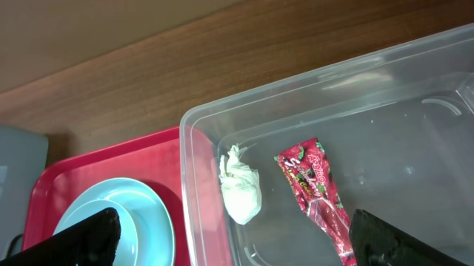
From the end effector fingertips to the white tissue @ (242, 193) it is 17.1 cm.
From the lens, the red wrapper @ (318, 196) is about 26.2 cm away.
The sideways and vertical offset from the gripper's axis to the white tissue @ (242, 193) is 0.8 cm to the right and 9.9 cm down.
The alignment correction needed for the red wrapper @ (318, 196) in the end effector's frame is 9.1 cm to the right and 10.1 cm down.
